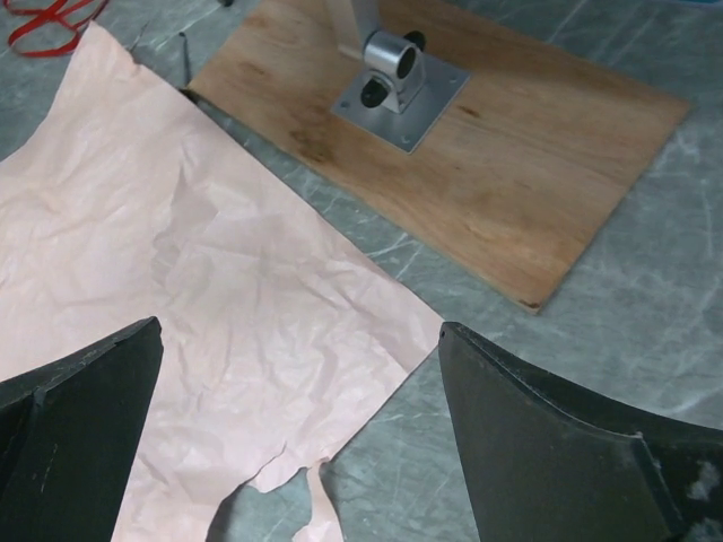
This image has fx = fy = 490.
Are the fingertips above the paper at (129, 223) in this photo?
no

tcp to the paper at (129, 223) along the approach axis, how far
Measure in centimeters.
29.6 cm

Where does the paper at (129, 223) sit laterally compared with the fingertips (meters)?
left 0.197 m

